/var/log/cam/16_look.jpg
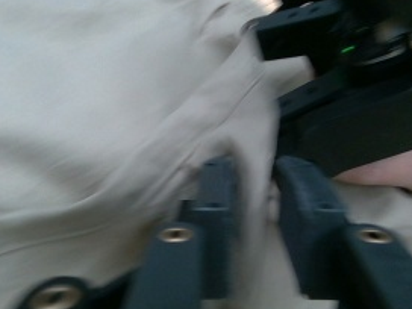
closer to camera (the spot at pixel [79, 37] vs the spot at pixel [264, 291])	the spot at pixel [264, 291]
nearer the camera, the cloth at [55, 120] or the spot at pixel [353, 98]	the spot at pixel [353, 98]
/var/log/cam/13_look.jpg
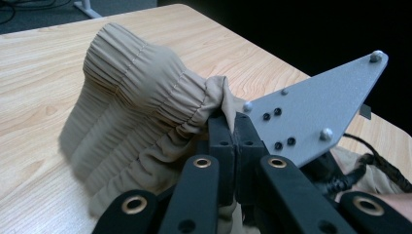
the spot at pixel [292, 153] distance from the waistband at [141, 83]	3.1 inches
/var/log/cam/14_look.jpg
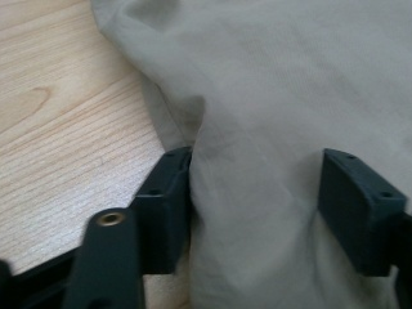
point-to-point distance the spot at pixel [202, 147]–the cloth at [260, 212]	1.2 inches
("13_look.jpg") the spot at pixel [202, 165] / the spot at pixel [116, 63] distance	2.6 inches
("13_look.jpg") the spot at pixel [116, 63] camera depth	4.0 inches
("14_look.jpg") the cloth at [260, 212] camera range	3.5 inches
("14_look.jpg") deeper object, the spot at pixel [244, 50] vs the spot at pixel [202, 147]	the spot at pixel [244, 50]
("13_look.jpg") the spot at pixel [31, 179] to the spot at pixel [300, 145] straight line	9.1 inches
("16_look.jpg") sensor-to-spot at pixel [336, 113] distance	3.5 inches
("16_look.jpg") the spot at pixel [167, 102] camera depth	7.2 inches
